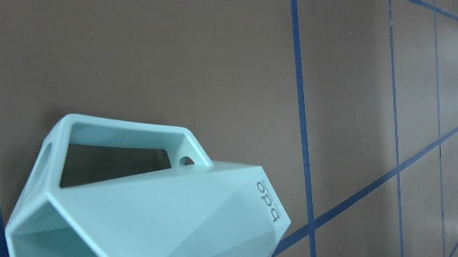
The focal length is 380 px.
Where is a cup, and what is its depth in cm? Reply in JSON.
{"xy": [156, 239], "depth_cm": 12.5}
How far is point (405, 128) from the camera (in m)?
0.54
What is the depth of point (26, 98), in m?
0.16
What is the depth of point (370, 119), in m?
0.45
